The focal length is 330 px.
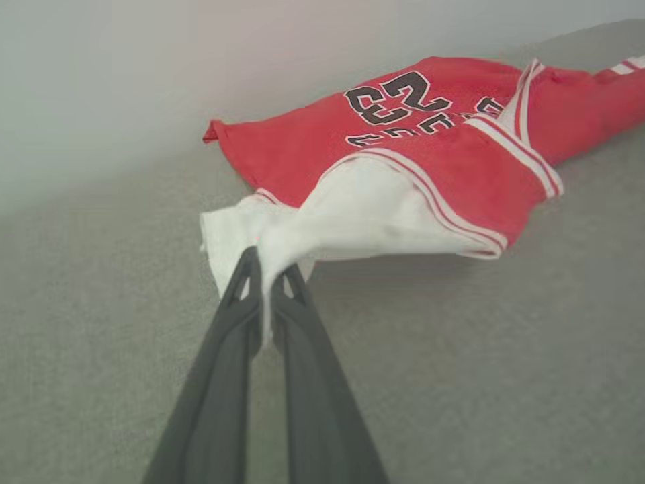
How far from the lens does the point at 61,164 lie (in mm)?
403

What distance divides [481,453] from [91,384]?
0.690 ft

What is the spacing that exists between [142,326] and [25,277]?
12.9 centimetres

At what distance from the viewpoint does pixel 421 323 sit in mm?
200

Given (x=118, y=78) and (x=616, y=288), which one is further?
(x=118, y=78)

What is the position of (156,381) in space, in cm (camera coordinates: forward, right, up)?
(17.9, -9.5, -8.0)

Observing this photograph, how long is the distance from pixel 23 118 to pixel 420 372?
498 millimetres

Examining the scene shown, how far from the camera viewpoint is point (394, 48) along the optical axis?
0.494 m

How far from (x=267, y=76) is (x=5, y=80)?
0.312 metres

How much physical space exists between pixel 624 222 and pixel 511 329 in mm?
130

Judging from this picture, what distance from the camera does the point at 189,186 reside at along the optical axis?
11.63 inches

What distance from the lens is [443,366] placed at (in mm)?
185

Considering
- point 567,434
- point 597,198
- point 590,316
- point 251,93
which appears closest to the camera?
point 567,434

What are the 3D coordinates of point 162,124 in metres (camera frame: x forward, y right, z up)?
(0.425, -0.221, 0.162)

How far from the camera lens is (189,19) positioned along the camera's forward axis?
354 millimetres

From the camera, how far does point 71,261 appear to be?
0.793 ft

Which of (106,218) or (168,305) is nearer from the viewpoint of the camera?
(168,305)

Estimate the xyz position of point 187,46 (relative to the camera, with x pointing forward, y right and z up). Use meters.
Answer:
(0.372, -0.164, 0.239)

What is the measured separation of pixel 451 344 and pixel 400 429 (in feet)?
0.178

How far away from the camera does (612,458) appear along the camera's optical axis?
0.525 feet

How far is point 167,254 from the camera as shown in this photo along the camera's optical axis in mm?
241

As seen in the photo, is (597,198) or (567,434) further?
(597,198)

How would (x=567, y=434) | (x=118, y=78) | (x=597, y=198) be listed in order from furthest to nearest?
1. (x=118, y=78)
2. (x=597, y=198)
3. (x=567, y=434)
